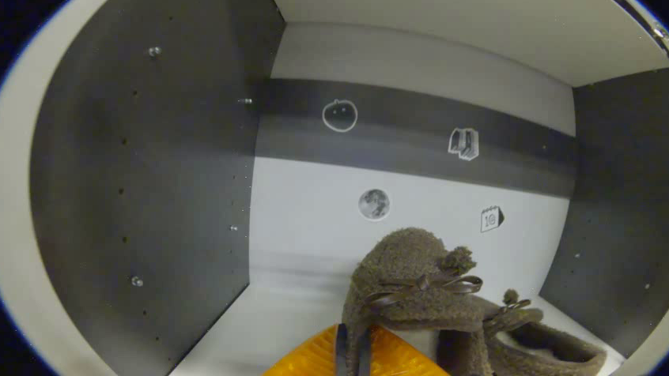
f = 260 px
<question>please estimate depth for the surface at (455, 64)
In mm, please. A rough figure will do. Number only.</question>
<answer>297</answer>
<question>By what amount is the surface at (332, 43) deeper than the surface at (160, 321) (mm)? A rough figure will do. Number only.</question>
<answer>172</answer>
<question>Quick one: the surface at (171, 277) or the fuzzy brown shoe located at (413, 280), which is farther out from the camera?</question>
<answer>surface at (171, 277)</answer>
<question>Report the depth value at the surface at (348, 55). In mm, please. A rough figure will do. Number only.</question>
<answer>306</answer>
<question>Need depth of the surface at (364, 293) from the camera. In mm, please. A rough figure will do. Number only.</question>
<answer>133</answer>
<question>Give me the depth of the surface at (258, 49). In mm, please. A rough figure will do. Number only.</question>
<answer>247</answer>
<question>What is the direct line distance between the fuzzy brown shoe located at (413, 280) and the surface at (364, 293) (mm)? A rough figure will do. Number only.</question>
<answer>30</answer>
